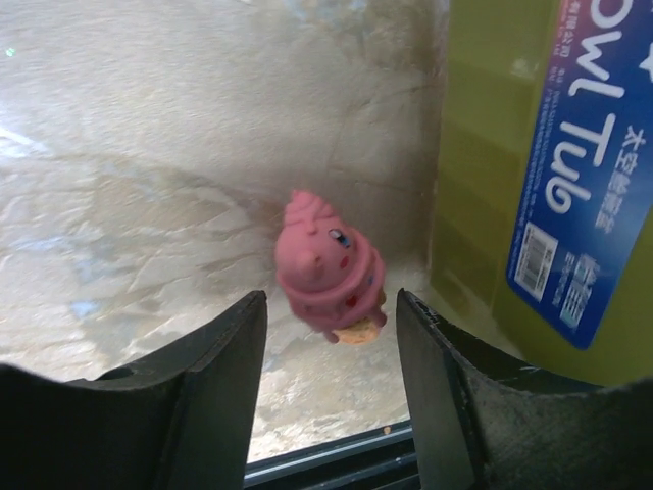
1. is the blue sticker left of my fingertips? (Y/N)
N.
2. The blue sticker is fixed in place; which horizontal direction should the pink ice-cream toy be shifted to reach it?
Right.
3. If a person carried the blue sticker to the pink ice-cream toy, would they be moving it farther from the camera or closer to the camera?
Farther.
